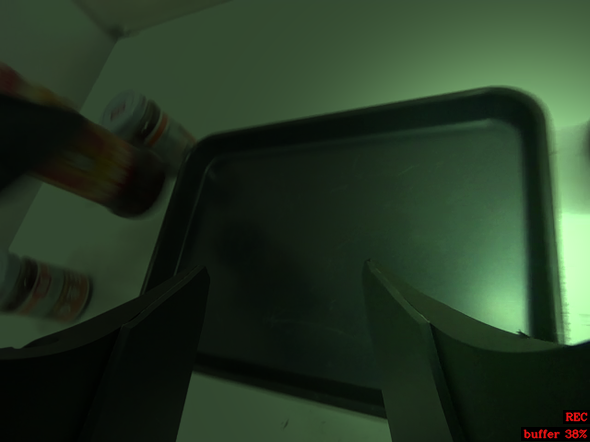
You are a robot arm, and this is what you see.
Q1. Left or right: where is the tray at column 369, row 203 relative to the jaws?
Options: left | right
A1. right

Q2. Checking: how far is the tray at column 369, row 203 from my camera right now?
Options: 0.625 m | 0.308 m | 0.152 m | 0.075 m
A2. 0.308 m

